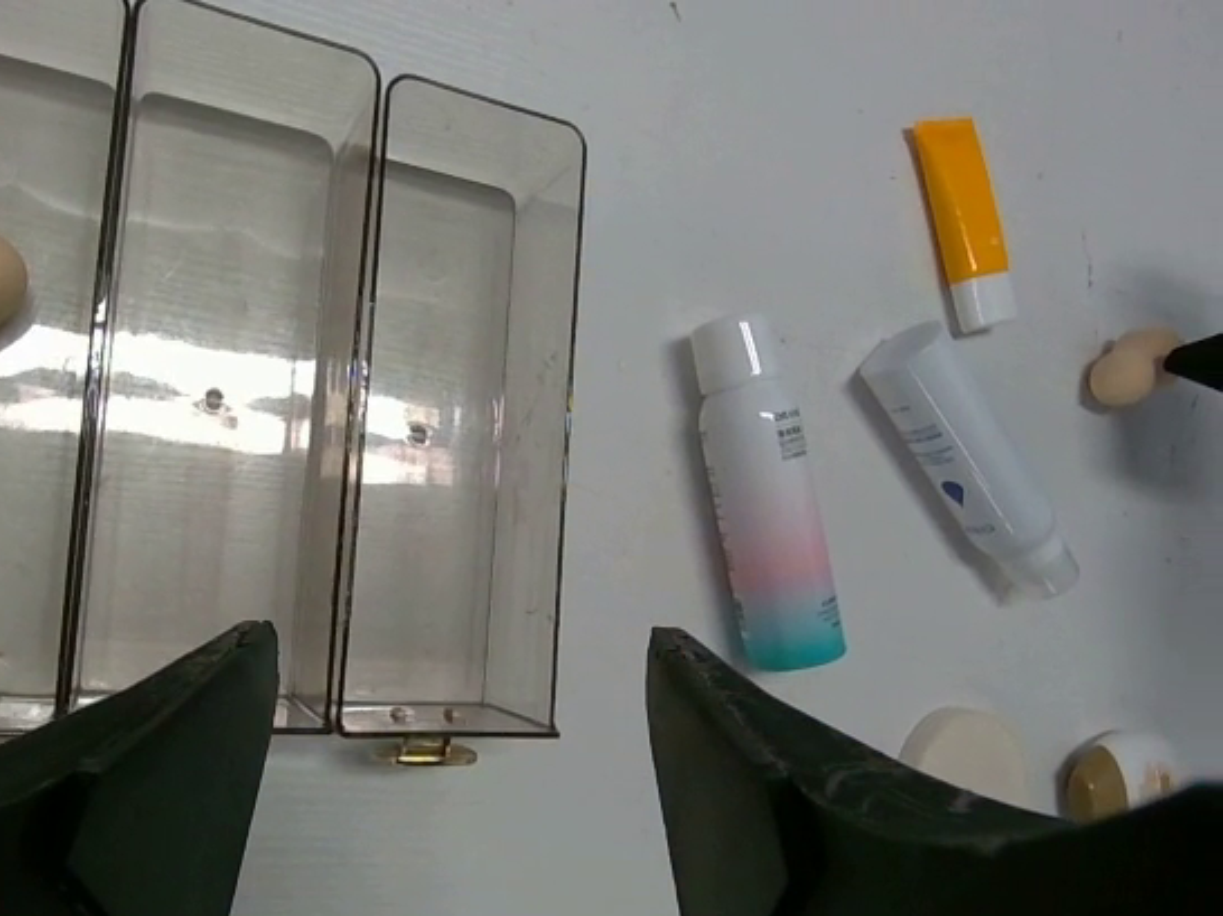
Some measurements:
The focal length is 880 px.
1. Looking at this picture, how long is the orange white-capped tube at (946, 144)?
I'd say 11.6 cm.
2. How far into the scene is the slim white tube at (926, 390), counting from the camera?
The depth is 42.6 cm.
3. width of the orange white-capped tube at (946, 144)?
I'd put it at 3.6 cm.
